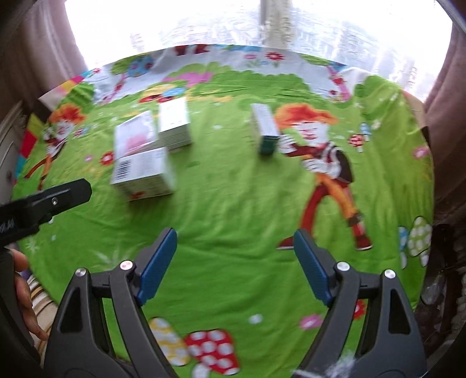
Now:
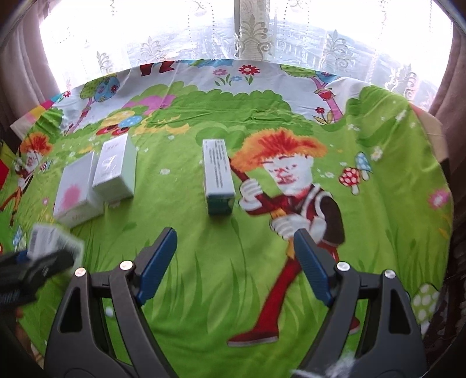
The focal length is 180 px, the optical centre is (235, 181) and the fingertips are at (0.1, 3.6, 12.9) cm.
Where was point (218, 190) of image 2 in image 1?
[269, 134]
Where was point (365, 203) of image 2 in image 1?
[367, 157]
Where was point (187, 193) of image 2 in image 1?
[239, 140]
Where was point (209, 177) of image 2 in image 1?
[262, 126]
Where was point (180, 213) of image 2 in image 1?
[236, 154]
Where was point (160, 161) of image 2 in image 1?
[212, 120]
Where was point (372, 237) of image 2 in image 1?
[373, 181]
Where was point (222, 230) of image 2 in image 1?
[268, 164]
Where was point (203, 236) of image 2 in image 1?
[255, 168]
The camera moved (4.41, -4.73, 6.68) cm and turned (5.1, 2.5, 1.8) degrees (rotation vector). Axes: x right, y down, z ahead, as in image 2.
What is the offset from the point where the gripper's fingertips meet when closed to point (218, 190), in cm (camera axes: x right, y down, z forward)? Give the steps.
In image 1: (269, 134)
Lens distortion: small
Corrected for the turn = (269, 134) rotated by (-5.1, -2.5, -1.8) degrees = (259, 150)
Disparity in x = 259 - 218 = 41 px
Pixels from centre = 259 - 235 = 24 px
Depth = (focal length × move right - pixels from centre × move ahead) / disparity = (180 × 4.41 - 24 × 6.68) / 41 = (793.8 - 160.32) / 41 = 633.48 / 41 = 15.5 cm
Right of the camera = (x - centre x) × depth / focal length = (218 - 235) × 15.5 / 180 = -1.5 cm
Down from the camera = (y - centre y) × depth / focal length = (190 - 181) × 15.5 / 180 = 0.8 cm
From the fingertips = (right, down, depth) - fingertips = (-1.5, 0.8, 15.5) - (0.1, 3.6, 12.9) = (-1.6, -2.8, 2.6) cm
Between the fingers? no
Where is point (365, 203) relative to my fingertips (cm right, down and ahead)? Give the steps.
In image 1: (367, 157)
Lens distortion: too large to triangulate
Depth ≈ 16.4 cm
Right of the camera ≈ 14.7 cm
Down from the camera ≈ 2.5 cm
From the fingertips = (right, down, depth) - fingertips = (14.7, 2.5, 16.4) - (0.1, 3.6, 12.9) = (14.6, -1.1, 3.5) cm
Between the fingers? no
